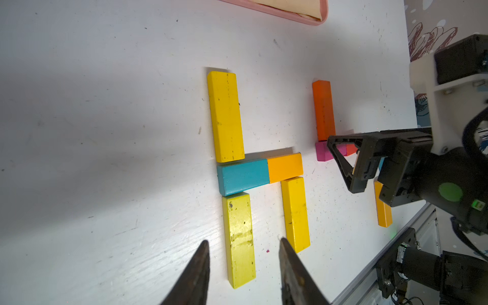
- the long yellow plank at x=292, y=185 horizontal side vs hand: right
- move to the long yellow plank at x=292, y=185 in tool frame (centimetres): 6.6 right; 5.5 down; 12.0 forward
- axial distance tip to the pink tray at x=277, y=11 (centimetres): 22.2
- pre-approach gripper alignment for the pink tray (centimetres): 4.6 right; 14.0 up
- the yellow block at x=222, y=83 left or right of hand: left
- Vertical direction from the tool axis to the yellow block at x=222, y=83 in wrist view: up
